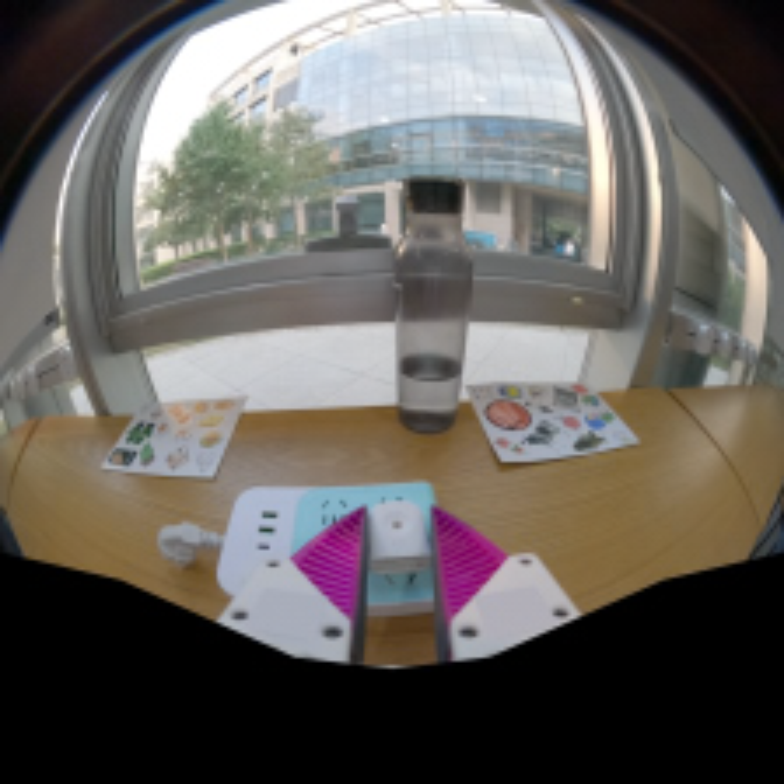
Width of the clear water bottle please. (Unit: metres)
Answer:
0.067 metres.
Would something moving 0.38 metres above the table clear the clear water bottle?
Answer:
Yes.
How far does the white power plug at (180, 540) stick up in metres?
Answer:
0.040 metres.
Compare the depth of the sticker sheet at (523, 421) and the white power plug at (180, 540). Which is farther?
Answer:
The sticker sheet.
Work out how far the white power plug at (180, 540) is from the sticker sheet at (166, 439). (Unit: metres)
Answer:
0.203 metres.
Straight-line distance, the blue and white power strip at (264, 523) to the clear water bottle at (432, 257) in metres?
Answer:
0.246 metres.
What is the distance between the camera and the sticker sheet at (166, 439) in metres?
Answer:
0.307 metres.
